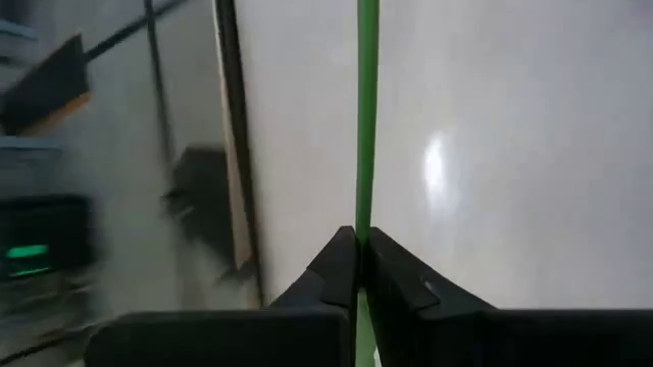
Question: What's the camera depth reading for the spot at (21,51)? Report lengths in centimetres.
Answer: 276.7

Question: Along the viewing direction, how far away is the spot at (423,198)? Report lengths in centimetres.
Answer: 36.9

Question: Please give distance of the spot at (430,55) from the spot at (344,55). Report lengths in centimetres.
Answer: 10.6

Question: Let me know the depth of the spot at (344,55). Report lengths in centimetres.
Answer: 40.8

